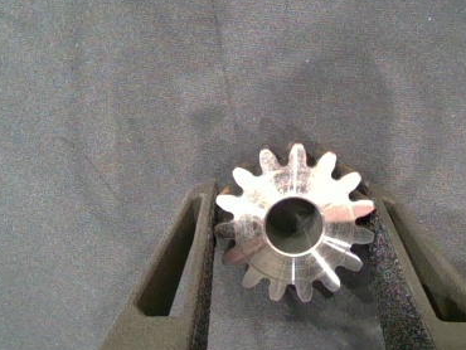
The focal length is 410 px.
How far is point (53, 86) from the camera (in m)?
0.124
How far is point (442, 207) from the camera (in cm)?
12.8
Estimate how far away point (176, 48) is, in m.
0.121
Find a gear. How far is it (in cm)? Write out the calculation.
Position in the image: (295, 232)
Endpoints: (295, 144), (295, 287)
Apparent size = 287 − 144 = 143 px
Physical size ≈ 4.0 cm
Depth = focal length × physical size ÷ apparent size = 410 × 4.0 ÷ 143 = 11.5 cm
